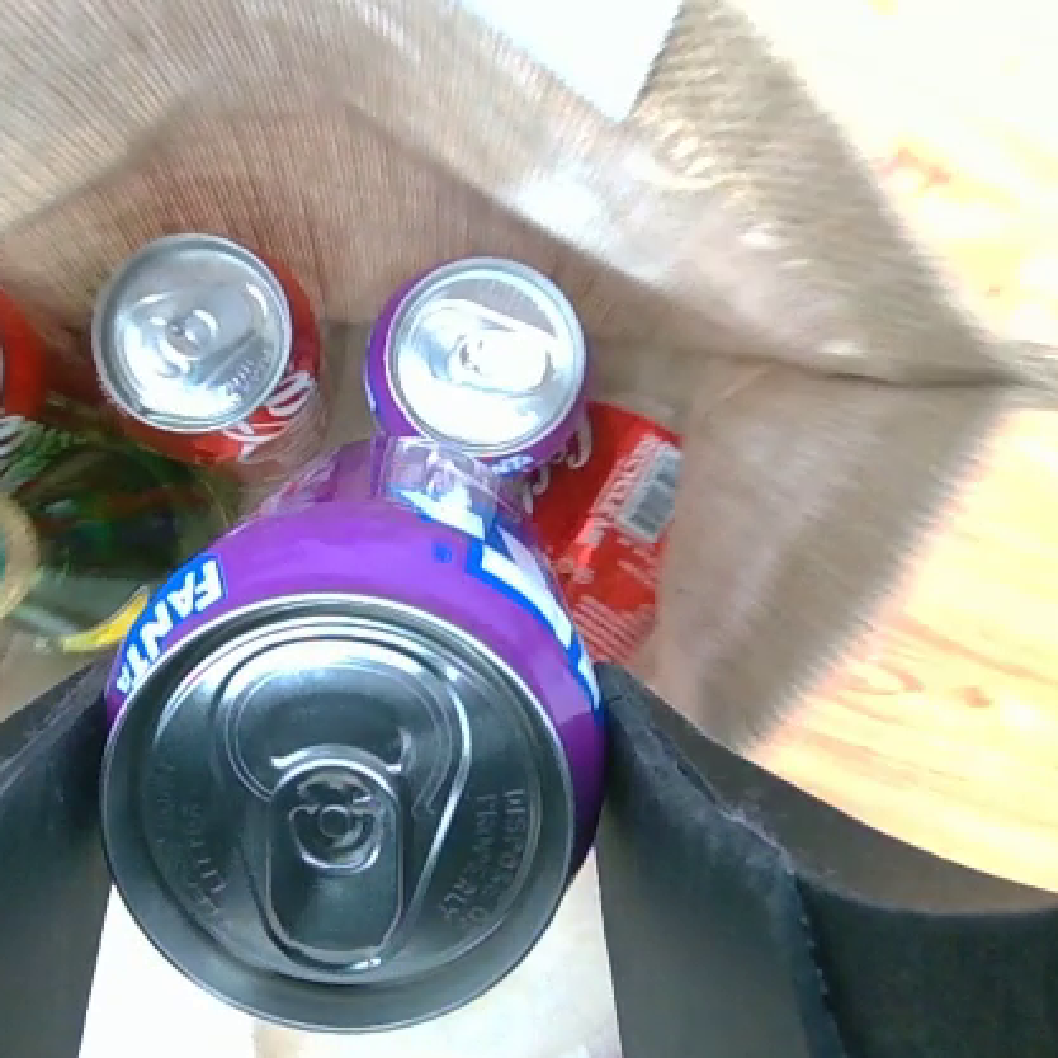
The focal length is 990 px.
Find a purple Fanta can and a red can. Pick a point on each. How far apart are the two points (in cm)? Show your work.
Purple Fanta can: pixel (351, 780), depth ≈ 10.8 cm
Red can: pixel (204, 336), depth ≈ 26.6 cm
Offset across the image ≈ 9.7 cm
Depth offset = 26.6 - 10.8 = 15.8 cm
Distance = sqrt(offset across the image^2 + depth offset^2) = sqrt(9.7^2 + 15.8^2) = 18.5 cm
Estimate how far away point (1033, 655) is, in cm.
38.7
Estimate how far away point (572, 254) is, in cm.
28.2
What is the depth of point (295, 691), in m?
0.108
